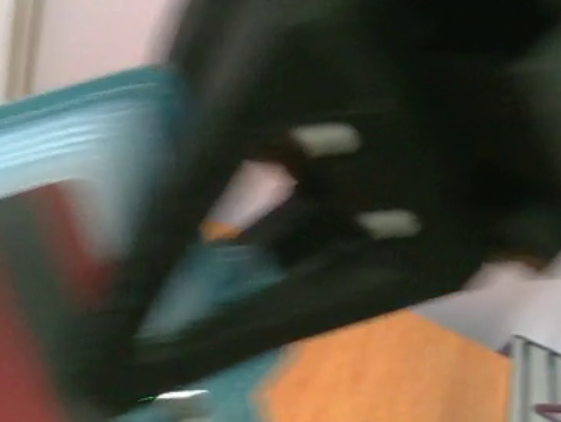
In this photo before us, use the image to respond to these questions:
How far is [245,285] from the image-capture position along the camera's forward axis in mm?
133

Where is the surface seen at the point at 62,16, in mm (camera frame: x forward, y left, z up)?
(798, 282, 251)

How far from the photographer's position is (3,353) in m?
0.106

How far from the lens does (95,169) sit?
104 mm

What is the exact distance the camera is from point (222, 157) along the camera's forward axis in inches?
3.79

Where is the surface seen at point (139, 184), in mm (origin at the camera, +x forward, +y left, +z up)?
(109, 25, 5)

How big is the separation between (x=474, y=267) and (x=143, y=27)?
0.717m

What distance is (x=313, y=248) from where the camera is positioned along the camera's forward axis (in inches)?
5.43

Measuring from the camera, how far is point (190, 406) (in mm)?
121

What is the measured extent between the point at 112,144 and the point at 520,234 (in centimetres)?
7.0

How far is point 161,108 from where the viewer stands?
0.109 meters

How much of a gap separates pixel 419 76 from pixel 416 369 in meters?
0.556

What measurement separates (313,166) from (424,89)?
2.1 cm

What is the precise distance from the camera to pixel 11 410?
10.9cm

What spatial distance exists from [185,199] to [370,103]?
0.032 m

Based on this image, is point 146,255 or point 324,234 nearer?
point 146,255

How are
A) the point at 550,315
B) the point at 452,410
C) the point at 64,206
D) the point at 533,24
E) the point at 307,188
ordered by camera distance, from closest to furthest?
the point at 533,24 → the point at 64,206 → the point at 307,188 → the point at 452,410 → the point at 550,315

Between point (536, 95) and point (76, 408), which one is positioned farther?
point (76, 408)

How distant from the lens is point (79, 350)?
0.364 ft

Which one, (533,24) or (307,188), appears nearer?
(533,24)

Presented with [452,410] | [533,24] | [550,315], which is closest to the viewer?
[533,24]

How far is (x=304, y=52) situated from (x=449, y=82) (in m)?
0.025

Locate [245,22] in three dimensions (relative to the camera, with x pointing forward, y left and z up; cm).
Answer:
(9.9, 0.6, 3.0)
